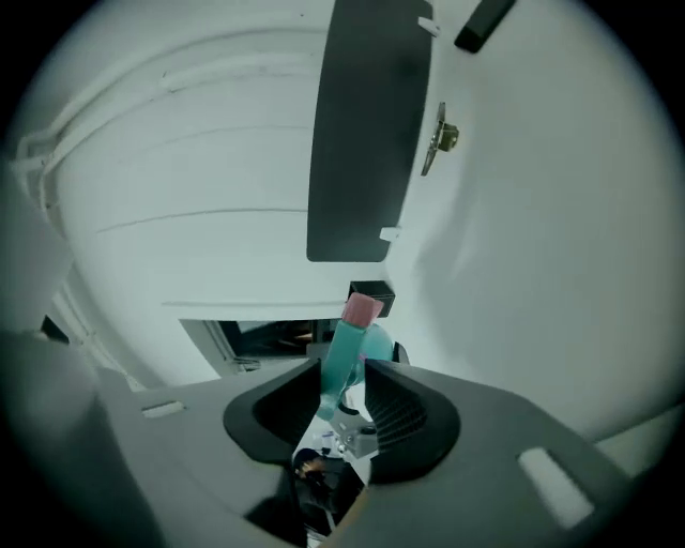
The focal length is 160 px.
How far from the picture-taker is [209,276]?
604 millimetres

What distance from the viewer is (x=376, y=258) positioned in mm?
461

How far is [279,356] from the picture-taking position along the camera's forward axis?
1250 mm

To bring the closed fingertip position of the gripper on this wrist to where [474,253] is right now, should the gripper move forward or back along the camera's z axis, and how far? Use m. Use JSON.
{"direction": "forward", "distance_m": 0.115}

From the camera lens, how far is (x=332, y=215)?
360 mm

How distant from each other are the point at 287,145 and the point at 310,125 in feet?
0.338

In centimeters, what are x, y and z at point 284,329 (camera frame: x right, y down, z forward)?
(-52.1, 48.2, 135.0)

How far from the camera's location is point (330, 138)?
0.264 metres

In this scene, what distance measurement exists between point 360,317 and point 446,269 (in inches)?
10.59

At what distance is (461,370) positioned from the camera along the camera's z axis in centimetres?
23.2

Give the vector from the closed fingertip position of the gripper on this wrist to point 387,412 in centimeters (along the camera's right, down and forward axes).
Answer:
(3.1, 2.2, -3.6)

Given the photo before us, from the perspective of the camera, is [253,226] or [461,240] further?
[253,226]

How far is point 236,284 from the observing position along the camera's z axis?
656mm

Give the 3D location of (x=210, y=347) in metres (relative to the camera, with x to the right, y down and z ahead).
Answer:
(-0.905, 0.495, 0.868)

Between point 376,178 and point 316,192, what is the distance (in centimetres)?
14.0

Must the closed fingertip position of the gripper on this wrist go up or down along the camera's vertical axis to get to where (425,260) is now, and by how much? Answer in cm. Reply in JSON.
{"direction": "up", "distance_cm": 8.5}

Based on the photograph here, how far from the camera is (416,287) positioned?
1.201 ft

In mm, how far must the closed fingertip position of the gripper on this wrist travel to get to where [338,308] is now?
734

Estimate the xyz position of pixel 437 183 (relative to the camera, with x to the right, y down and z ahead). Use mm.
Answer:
(195, -189, 281)

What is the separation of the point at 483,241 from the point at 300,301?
74.6 cm

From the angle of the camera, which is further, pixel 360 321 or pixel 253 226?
pixel 253 226

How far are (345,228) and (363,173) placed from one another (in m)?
0.133

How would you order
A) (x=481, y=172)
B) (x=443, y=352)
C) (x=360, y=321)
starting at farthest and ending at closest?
(x=443, y=352) > (x=481, y=172) > (x=360, y=321)

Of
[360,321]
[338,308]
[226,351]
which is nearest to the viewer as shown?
[360,321]

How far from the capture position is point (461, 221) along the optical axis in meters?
0.240

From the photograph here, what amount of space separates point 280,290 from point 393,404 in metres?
0.732

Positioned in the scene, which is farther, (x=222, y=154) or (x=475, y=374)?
(x=222, y=154)
